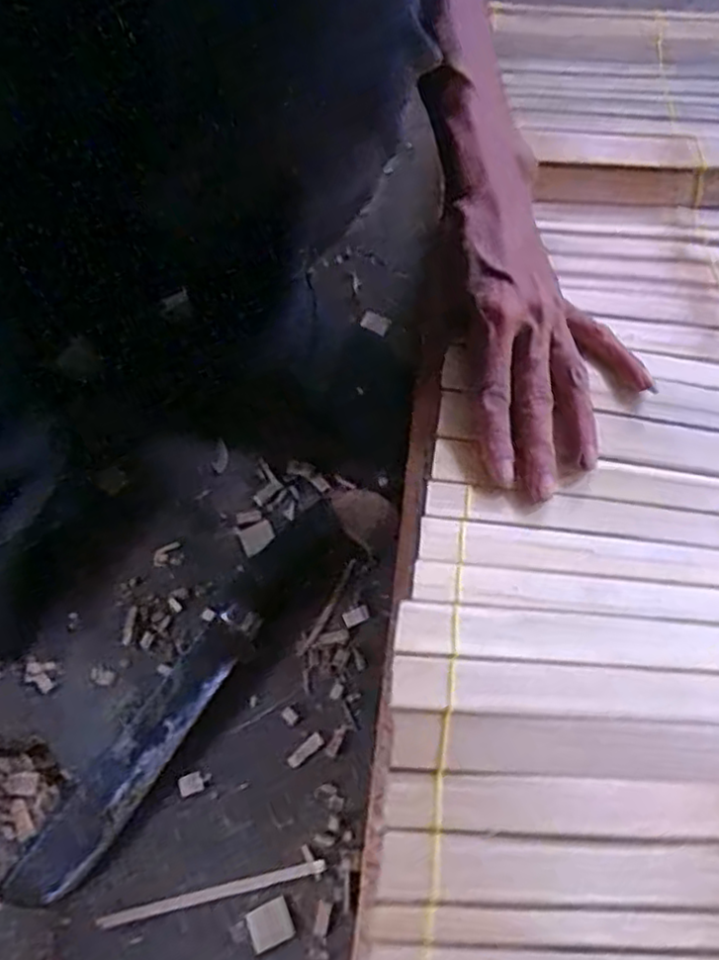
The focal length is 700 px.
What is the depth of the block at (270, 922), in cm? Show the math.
Edge pixels: (249, 935), (291, 915)
Actual span ≈ 2.8 cm
Apparent span = sqrt((291 - 249)^2 + (935 - 915)^2) = 47 px
Depth = focal length * actual span / apparent span = 700 * 2.8 / 47 = 41.7 cm
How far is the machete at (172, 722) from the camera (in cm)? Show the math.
Edge pixels: (371, 492), (2, 900)
Actual span ≈ 36.8 cm
Apparent span = sqrt((371 - 2)^2 + (900 - 492)^2) = 550 px
Depth = focal length * actual span / apparent span = 700 * 36.8 / 550 = 46.8 cm
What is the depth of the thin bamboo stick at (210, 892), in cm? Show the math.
Edge pixels: (94, 924), (325, 864)
Actual span ≈ 14.7 cm
Apparent span = sqrt((325 - 94)^2 + (924 - 864)^2) = 239 px
Depth = focal length * actual span / apparent span = 700 * 14.7 / 239 = 43.1 cm
